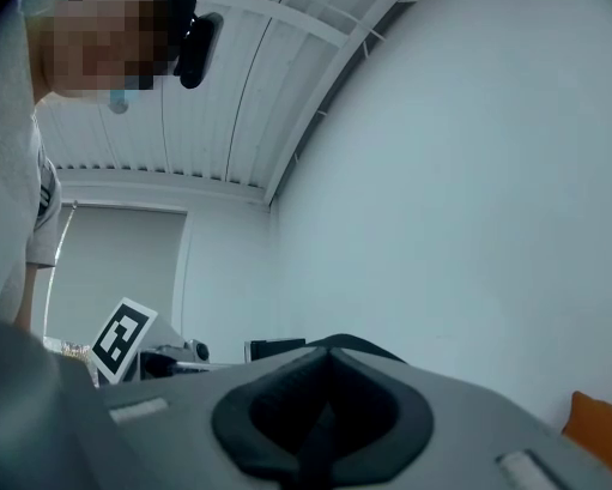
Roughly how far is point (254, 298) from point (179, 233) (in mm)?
1237

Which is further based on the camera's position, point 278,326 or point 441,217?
point 278,326

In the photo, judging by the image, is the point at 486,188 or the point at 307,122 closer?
the point at 486,188

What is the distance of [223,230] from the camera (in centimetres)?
207.9

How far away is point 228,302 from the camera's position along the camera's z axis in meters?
1.747

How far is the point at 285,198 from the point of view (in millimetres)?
2098

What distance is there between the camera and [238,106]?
1417 mm

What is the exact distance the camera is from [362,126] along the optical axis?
0.945 metres

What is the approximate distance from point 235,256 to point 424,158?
193.9 centimetres

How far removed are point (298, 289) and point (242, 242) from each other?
3.426 ft

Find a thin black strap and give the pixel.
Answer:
(306, 469)

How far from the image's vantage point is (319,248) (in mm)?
1203

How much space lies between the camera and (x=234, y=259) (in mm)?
1972

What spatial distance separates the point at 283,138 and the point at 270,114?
11.71 inches

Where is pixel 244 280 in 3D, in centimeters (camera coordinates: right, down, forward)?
(-66.7, 38.1, 191.1)

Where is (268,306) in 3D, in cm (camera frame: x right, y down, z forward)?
(-40.9, 65.0, 187.6)

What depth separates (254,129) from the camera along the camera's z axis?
166.7 centimetres

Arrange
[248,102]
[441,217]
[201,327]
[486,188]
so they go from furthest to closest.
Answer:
[201,327] > [248,102] > [441,217] > [486,188]
